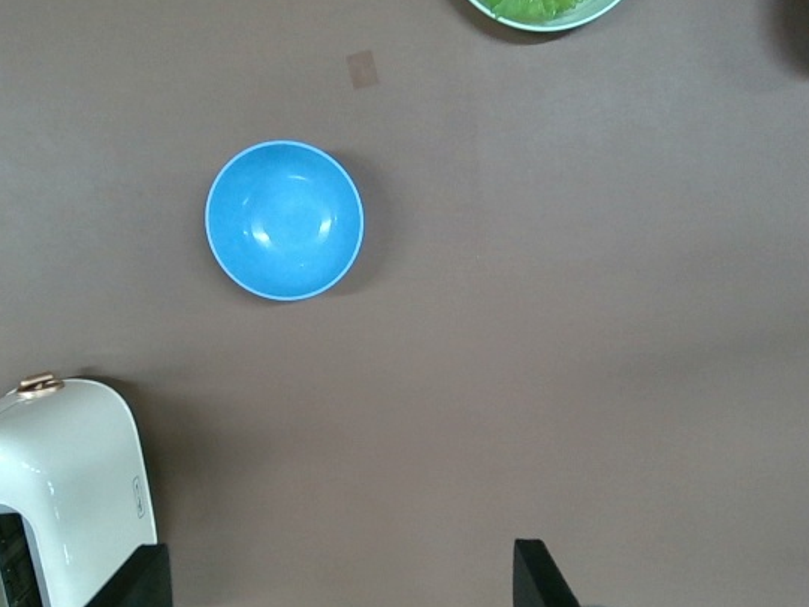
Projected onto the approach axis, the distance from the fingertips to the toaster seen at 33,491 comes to 25.4 cm.
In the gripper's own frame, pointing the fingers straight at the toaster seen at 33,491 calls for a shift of 24.7 cm to the left and 7.6 cm down.
